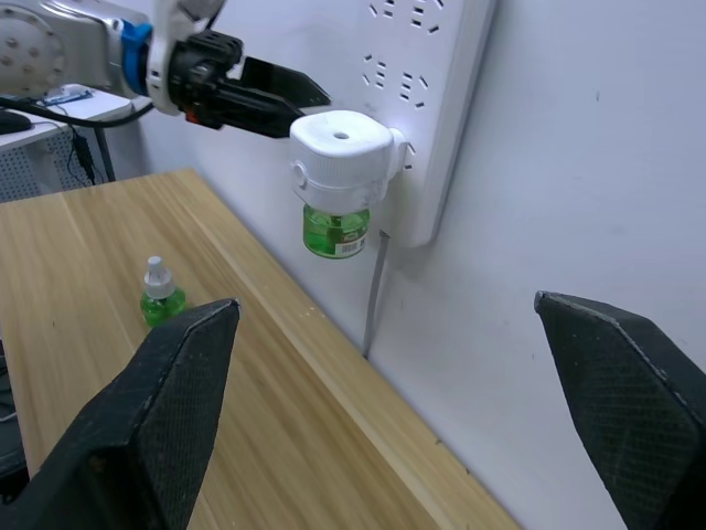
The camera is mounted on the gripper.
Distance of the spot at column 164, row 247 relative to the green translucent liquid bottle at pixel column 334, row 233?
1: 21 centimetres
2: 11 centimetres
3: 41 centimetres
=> 3
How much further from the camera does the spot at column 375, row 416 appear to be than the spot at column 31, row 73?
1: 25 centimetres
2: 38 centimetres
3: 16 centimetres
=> 3
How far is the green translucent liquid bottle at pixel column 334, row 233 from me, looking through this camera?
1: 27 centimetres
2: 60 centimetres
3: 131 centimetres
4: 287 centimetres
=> 1
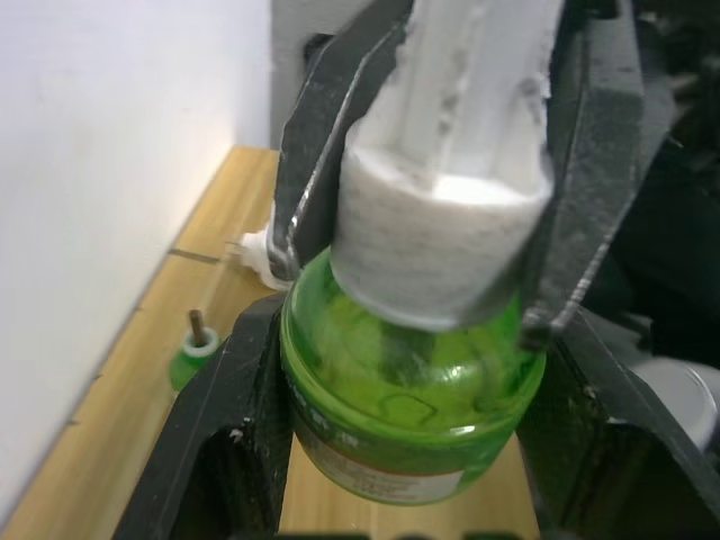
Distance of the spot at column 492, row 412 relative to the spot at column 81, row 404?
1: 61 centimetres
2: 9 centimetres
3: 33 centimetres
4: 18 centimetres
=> 3
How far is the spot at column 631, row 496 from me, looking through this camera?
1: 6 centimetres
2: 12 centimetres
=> 1
